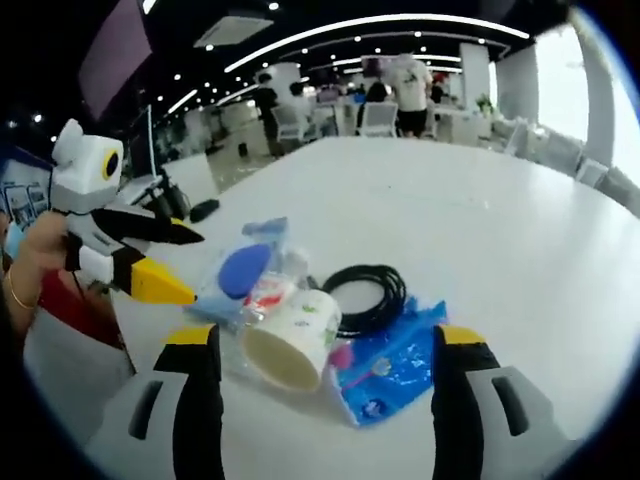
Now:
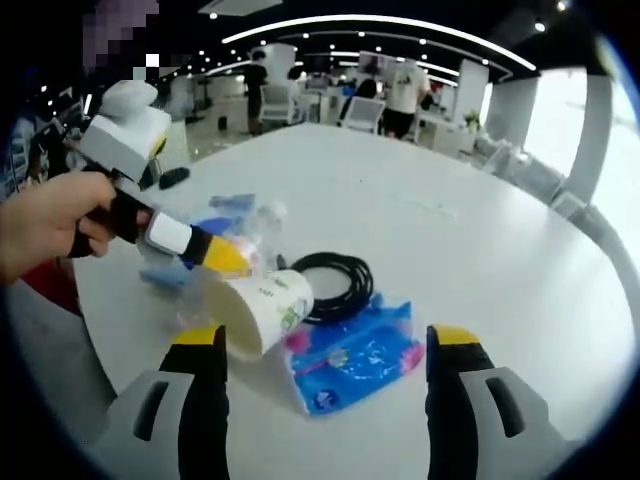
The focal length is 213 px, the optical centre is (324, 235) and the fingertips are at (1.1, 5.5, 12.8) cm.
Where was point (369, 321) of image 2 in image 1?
[407, 326]
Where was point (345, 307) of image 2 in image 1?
[382, 316]
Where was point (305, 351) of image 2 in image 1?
[349, 365]
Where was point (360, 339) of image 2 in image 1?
[401, 345]
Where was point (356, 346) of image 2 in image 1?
[398, 353]
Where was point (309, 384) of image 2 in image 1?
[356, 396]
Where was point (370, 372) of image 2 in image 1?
[414, 376]
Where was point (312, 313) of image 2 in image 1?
[347, 328]
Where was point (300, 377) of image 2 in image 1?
[347, 391]
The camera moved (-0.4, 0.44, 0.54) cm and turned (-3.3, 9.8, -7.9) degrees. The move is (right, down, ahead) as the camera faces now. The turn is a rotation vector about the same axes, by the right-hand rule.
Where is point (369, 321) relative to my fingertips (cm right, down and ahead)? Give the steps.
Same point in image 1: (407, 326)
Lens distortion: too large to triangulate
Depth by eye: about 19.0 cm
Right of the camera: about 4.3 cm
Down from the camera: about 8.3 cm
From the fingertips = (right, down, depth) - fingertips = (4.3, 8.3, 19.0) - (1.1, 5.5, 12.8) = (3.2, 2.8, 6.2) cm
Is that point where the fingertips would close? no
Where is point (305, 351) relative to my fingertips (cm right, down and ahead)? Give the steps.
Same point in image 1: (349, 365)
Lens distortion: too large to triangulate
Depth by eye: about 16.5 cm
Right of the camera: about -1.7 cm
Down from the camera: about 10.1 cm
From the fingertips = (right, down, depth) - fingertips = (-1.7, 10.1, 16.5) - (1.1, 5.5, 12.8) = (-2.8, 4.6, 3.7) cm
Is that point where the fingertips would close? no
